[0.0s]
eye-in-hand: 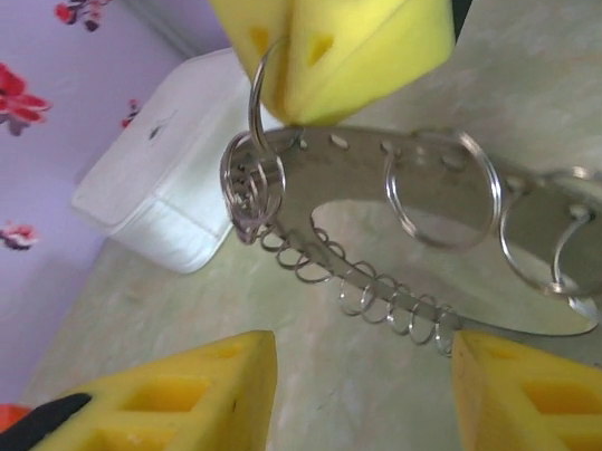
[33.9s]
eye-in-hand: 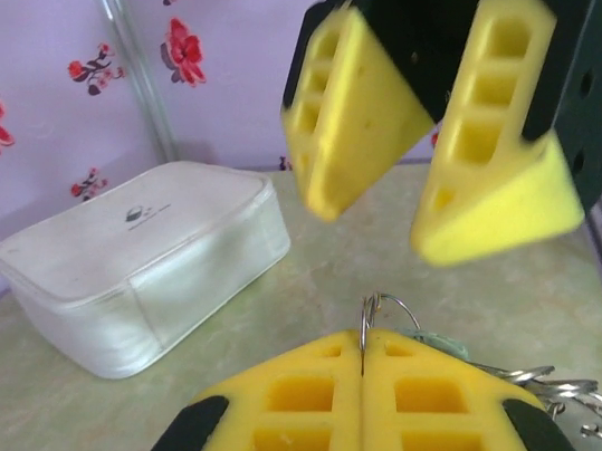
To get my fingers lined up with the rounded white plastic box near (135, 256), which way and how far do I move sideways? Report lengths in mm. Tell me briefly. Probably 214 mm left.
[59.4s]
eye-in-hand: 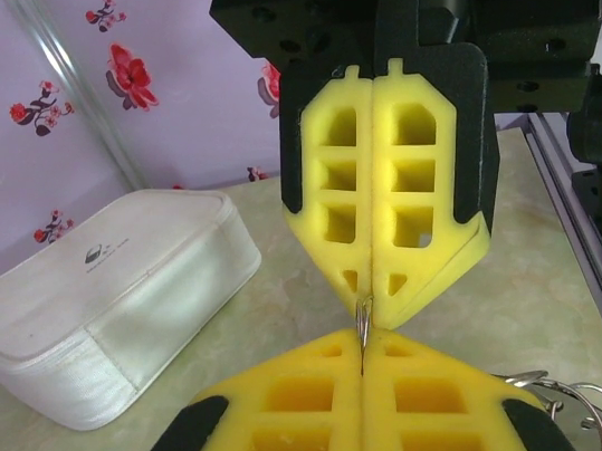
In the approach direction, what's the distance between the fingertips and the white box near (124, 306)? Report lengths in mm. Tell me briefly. 214 mm forward.
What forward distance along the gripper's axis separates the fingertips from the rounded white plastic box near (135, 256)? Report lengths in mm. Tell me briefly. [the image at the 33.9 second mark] It's 253 mm.
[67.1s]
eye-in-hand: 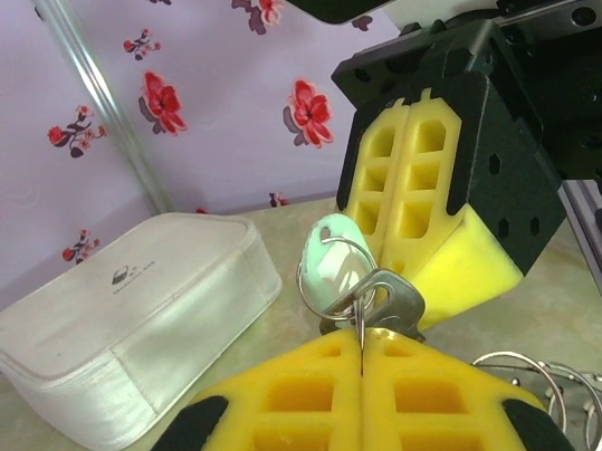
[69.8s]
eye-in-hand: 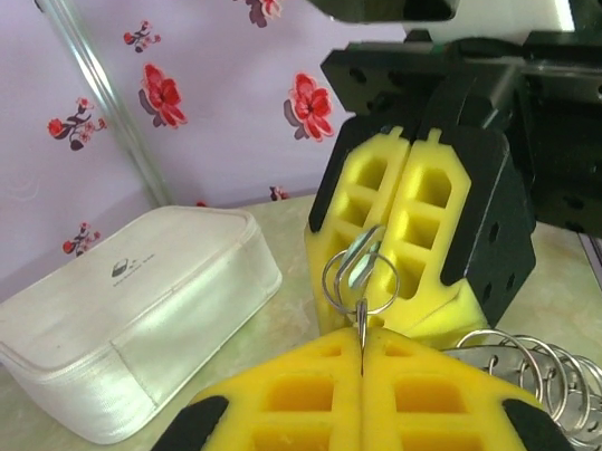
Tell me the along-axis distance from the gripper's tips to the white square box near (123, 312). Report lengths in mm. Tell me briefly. 225 mm or so.
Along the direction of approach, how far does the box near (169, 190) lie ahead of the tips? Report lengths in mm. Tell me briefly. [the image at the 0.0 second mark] 286 mm in the pointing direction.
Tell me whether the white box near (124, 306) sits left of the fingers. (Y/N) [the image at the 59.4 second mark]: Y
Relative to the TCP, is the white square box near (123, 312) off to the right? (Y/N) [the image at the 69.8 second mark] N
